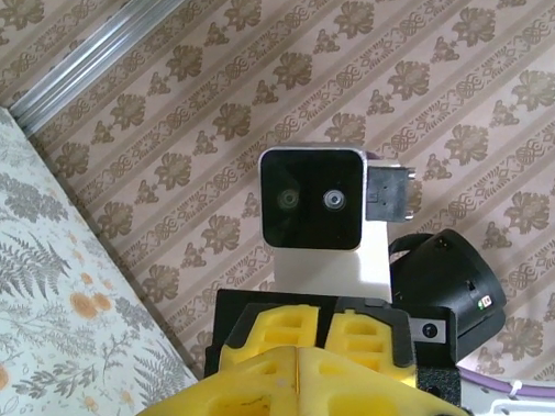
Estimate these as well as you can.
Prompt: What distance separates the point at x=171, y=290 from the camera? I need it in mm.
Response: ~737 mm

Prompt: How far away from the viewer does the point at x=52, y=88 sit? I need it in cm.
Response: ~78.0 cm

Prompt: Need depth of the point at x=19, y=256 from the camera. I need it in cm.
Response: ~51.6 cm

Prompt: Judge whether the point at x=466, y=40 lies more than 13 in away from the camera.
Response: Yes

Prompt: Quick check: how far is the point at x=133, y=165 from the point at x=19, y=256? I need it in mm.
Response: ~291 mm

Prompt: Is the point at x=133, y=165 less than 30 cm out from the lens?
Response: No

